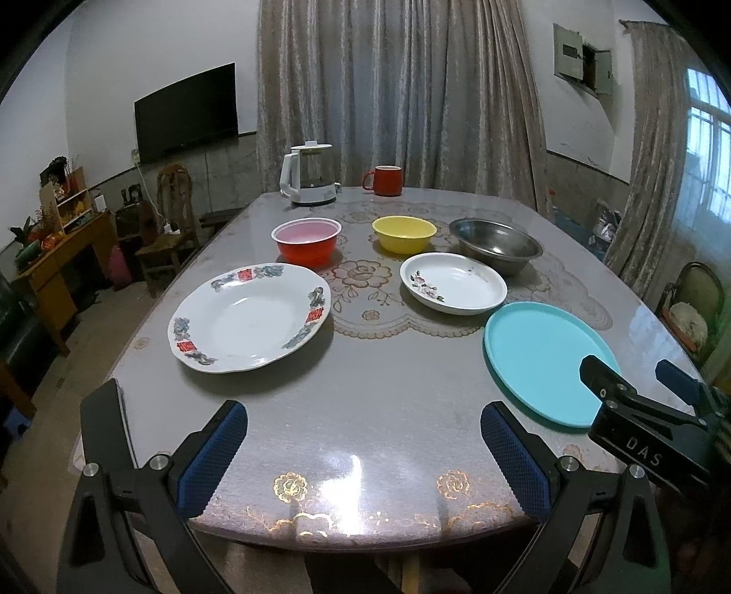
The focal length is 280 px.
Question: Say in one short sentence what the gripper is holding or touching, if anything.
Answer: The gripper isn't holding anything.

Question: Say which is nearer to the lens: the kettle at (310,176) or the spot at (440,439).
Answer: the spot at (440,439)

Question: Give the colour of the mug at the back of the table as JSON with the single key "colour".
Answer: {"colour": "red"}

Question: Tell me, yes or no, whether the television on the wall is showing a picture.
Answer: No, its screen is dark.

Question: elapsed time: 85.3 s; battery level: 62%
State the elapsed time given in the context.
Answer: 85.3 s

